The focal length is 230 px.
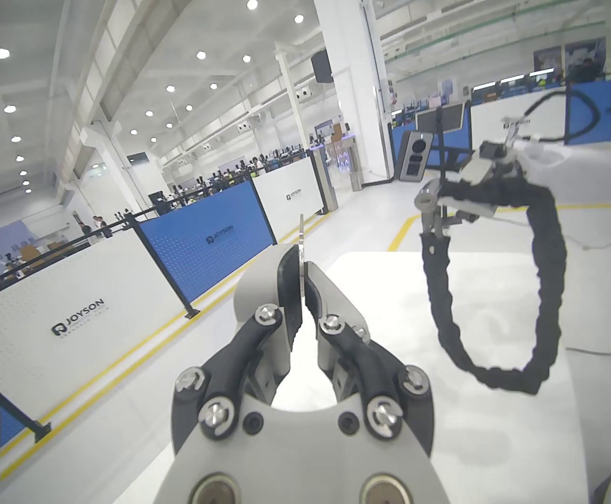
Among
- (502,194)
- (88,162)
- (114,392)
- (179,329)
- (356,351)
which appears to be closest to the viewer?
(356,351)

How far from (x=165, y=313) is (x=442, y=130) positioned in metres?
3.24

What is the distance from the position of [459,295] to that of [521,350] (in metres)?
0.18

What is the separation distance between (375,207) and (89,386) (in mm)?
3936

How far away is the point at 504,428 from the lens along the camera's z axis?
28.8cm

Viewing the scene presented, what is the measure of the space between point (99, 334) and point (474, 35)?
22.519 ft

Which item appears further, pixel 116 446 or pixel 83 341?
pixel 83 341

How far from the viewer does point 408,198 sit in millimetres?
3351

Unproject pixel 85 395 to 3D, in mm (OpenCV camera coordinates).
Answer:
(-1822, 1128, 1776)

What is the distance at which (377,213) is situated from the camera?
10.716 feet

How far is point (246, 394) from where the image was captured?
0.07 metres

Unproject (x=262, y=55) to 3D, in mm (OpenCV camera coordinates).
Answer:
(-865, -4587, 4840)

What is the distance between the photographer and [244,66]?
5095mm

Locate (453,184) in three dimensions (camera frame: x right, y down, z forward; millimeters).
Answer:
(136, -69, 199)

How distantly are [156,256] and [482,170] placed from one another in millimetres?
2598

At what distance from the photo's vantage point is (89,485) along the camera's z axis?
43.98 inches

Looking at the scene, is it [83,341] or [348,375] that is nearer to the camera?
[348,375]

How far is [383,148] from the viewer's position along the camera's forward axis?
3.91 m

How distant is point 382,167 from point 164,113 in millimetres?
5989

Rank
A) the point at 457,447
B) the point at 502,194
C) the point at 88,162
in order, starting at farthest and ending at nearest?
the point at 88,162 > the point at 457,447 > the point at 502,194

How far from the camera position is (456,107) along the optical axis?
6.155ft

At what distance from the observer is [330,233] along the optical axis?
326.3 centimetres

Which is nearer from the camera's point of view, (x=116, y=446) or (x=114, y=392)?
(x=116, y=446)
